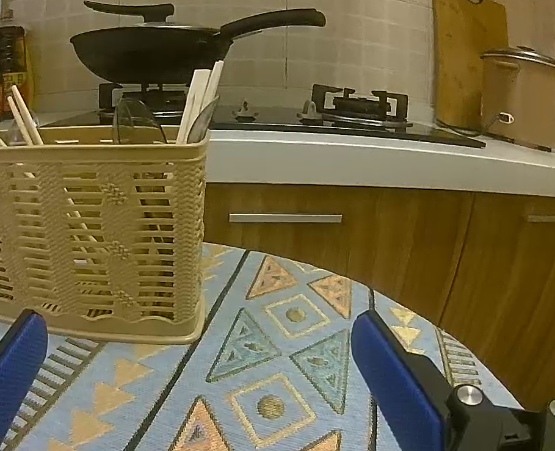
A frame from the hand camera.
### What's the distance to the surface at (15, 35) from the camera position? No need to be exact.
Approx. 68 cm

### Is the camera closer to the surface at (246, 212) than to the surface at (505, 343)?
Yes

### how far between the surface at (15, 35) and the surface at (281, 216)
No need to be exact.
Approx. 82 cm

### How far do you reckon the surface at (246, 212) is from the surface at (261, 420)? No need to be exact.
Approx. 29 cm

### Is the surface at (281, 216) located more distant from the camera compared to the surface at (261, 420)?
Yes

### Give me the depth of the surface at (223, 187). No need to be exact.
Approx. 44 cm

### Between the surface at (505, 343) and the surface at (223, 187), what's the distance? No need to be exact.
Approx. 68 cm

### I'd like the distance from the camera to the surface at (421, 392). No need to be exact.
Approx. 8 cm

